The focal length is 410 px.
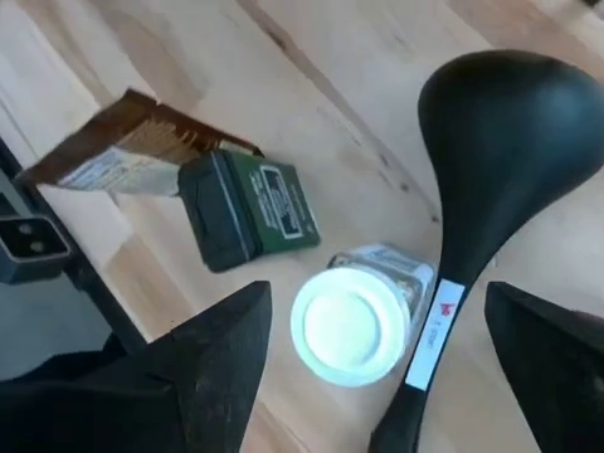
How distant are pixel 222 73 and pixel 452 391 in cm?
26.1

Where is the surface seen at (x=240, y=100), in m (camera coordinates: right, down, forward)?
(-0.042, -0.088, 0.289)

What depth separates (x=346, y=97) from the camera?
0.258m

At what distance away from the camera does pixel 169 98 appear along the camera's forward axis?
31.4cm

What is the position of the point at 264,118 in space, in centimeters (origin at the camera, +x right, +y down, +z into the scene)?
(-2.4, -7.3, 28.2)

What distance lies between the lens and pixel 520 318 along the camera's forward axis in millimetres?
84

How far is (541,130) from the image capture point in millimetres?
171

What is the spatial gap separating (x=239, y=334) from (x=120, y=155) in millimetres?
148

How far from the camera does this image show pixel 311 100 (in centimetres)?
26.8

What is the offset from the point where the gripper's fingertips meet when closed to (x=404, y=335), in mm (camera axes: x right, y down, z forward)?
(15, 20, 35)

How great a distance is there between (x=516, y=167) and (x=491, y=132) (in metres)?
0.020

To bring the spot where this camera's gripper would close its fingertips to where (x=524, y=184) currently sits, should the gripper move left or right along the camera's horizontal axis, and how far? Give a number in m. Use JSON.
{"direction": "right", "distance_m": 0.079}

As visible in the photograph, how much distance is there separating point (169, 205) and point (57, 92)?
0.489 feet

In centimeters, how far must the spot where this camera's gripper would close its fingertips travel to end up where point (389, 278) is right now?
4.7

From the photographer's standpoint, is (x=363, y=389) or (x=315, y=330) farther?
(x=363, y=389)

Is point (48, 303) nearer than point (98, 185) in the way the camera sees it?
No

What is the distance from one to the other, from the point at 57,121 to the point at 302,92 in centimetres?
22.5

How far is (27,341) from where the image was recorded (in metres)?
1.513

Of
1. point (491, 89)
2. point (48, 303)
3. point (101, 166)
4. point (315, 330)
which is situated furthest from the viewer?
point (48, 303)

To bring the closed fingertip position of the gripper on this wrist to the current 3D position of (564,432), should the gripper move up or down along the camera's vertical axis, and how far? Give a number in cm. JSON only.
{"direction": "down", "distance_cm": 1.9}

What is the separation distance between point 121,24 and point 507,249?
32.7 cm

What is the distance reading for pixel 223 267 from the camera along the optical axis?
201 millimetres

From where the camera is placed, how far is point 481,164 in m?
0.182

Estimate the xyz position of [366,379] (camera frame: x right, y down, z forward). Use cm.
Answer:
(2.4, 5.6, 14.7)

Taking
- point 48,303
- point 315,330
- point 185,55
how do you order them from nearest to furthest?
point 315,330
point 185,55
point 48,303

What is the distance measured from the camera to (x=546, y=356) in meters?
0.075

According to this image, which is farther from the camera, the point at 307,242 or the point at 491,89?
the point at 307,242
